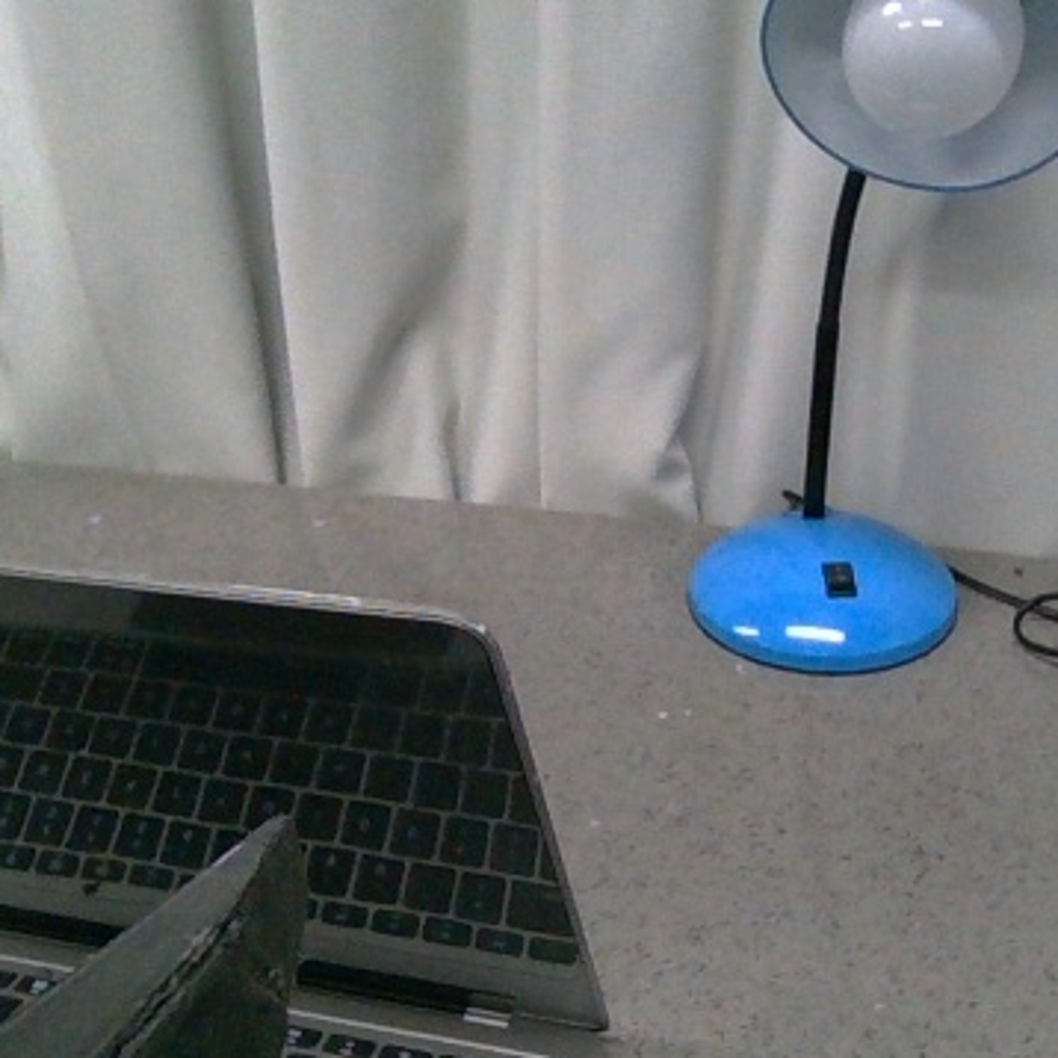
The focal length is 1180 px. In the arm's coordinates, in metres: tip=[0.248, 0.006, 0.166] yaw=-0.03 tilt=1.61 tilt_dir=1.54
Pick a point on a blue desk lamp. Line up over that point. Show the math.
Blue desk lamp: pixel (932, 25)
Going straight down, the gripper lands: below the picture
Gap right in the picture ≈ 0.078 m
Gap up in the picture ≈ 0.345 m
Picture right, in the arm's axes = (cos(yaw), sin(yaw)) = (cos(-0.03), sin(-0.03)) = (1.000, -0.030)
Picture up, in the arm's axes = (-sin(yaw), cos(yaw)) = (0.030, 1.000)
Move = gap right × picture right + gap up × picture up = 0.078 × (1.000, -0.030) + 0.345 × (0.030, 1.000) = (0.088, 0.343) m
New position = tip + move = (0.248, 0.006) + (0.088, 0.343) = (0.336, 0.349) m
Distance to move = √(0.088² + 0.343²) = 0.354 m
Lined up already (within 0.02 m)? 0.354 ≥ 0.02, so no
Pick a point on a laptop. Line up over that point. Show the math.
Laptop: pixel (31, 852)
Going straight down, the gripper lands: below the picture
Gap right in the picture ≈ -0.208 m
Gap up in the picture ≈ 0.197 m
Picture right, in the arm's axes = (cos(yaw), sin(yaw)) = (cos(-0.03), sin(-0.03)) = (1.000, -0.030)
Picture up, in the arm's axes = (-sin(yaw), cos(yaw)) = (0.030, 1.000)
Move = gap right × picture right + gap up × picture up = -0.208 × (1.000, -0.030) + 0.197 × (0.030, 1.000) = (-0.202, 0.203) m
New position = tip + move = (0.248, 0.006) + (-0.202, 0.203) = (0.046, 0.209) m
Distance to move = √((-0.202)² + 0.203²) = 0.286 m
Lined up already (within 0.02 m)? 0.286 ≥ 0.02, so no
